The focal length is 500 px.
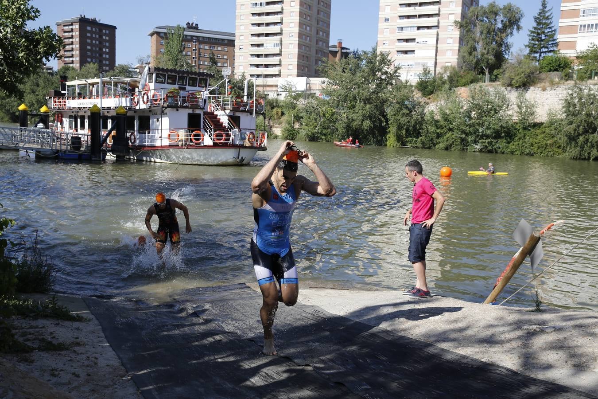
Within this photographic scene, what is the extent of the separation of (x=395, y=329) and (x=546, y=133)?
54.4 m

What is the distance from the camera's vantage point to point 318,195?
5.50 meters

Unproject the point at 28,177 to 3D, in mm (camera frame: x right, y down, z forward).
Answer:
(-12168, -965, 22609)

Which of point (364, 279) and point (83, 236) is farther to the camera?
point (83, 236)

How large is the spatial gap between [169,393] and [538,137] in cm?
5697

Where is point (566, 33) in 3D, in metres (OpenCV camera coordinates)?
(38.44, -23.81, 72.25)

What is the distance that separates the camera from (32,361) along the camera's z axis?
4.39 metres

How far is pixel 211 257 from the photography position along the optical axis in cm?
1096

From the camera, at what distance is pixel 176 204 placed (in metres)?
9.94

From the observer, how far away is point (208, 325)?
6.02 meters

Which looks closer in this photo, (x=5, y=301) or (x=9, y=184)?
(x=5, y=301)

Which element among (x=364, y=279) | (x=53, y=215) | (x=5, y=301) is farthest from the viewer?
(x=53, y=215)

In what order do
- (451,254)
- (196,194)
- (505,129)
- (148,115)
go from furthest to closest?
(505,129) → (148,115) → (196,194) → (451,254)

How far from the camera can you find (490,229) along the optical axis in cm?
1466

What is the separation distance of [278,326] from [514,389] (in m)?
2.72

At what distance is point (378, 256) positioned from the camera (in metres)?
11.5

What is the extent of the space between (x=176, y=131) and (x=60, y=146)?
7836mm

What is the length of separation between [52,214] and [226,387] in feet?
41.9

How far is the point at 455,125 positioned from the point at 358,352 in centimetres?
5557

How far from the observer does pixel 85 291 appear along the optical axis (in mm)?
8469

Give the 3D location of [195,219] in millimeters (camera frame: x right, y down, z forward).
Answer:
(-3094, 603, 15055)

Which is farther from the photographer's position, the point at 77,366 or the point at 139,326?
the point at 139,326

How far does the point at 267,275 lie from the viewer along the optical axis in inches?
205
